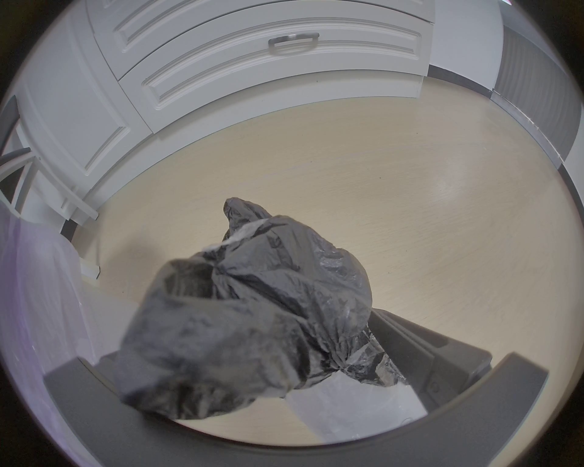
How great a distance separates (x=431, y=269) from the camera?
0.412 feet

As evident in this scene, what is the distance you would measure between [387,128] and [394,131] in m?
0.017

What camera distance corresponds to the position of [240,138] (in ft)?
1.012

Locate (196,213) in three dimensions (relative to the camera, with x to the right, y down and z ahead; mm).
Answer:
(-147, -31, 220)

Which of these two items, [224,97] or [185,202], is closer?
[185,202]

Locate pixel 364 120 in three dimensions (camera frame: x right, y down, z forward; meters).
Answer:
(0.153, -0.238, 0.269)

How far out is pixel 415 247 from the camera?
0.140m

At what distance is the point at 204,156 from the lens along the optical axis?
0.999 feet

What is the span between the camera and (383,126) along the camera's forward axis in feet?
0.818

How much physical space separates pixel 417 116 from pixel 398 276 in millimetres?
405

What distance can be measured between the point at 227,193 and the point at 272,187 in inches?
2.82

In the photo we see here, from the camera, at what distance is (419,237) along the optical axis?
14.3 centimetres

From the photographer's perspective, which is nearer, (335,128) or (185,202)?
(185,202)

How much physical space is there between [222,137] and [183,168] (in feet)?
0.393

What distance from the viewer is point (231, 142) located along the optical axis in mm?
307

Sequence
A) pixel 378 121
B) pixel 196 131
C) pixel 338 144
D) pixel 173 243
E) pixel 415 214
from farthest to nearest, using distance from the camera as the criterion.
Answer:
pixel 196 131, pixel 378 121, pixel 338 144, pixel 173 243, pixel 415 214

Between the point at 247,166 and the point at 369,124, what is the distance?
25.5 cm

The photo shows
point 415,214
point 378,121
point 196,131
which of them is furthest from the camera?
point 196,131

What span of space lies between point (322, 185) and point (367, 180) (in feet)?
0.200

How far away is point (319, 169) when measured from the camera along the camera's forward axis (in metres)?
0.214

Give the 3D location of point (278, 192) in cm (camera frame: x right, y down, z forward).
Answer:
(-1.9, -5.5, 20.7)

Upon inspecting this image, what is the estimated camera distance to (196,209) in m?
0.224
